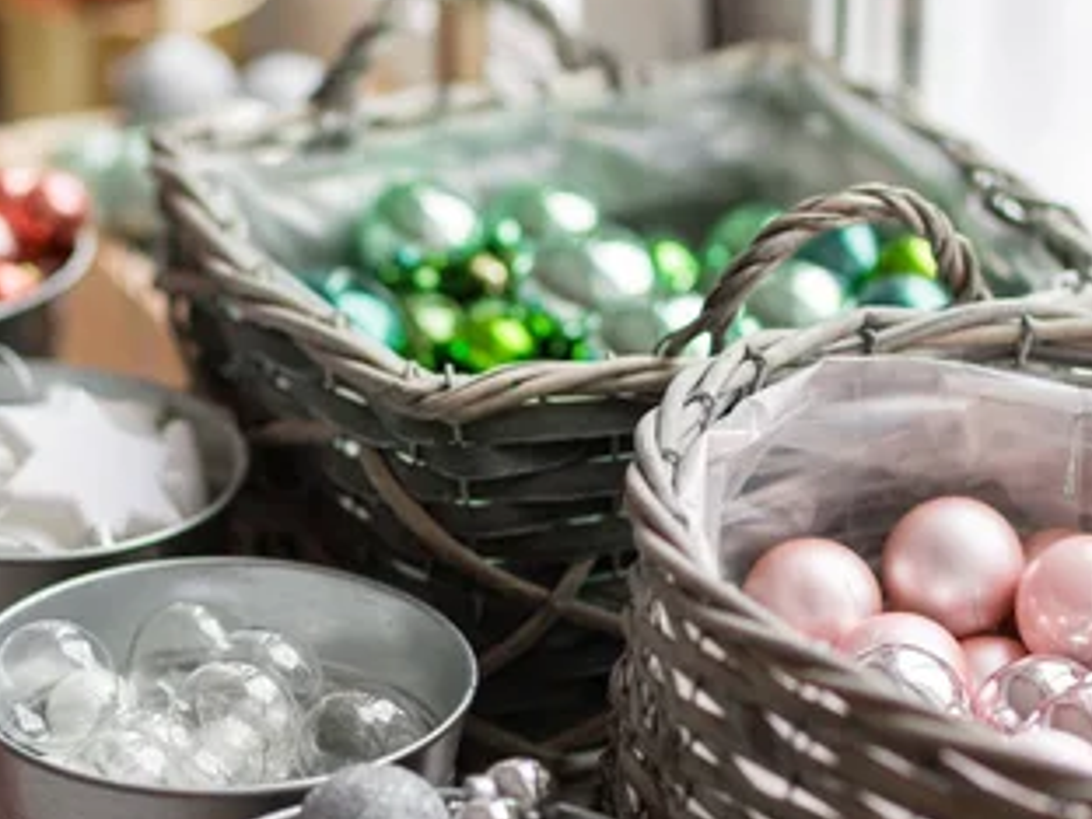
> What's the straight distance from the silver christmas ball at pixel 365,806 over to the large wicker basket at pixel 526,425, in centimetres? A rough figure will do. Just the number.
17
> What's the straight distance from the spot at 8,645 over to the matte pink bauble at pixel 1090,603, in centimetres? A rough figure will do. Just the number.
30
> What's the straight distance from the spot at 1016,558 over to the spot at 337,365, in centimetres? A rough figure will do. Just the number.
21
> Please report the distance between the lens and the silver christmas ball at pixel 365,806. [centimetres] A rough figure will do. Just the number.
114
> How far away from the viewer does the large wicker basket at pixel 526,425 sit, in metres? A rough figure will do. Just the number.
1.27
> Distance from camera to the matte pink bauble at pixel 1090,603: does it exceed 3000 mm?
no
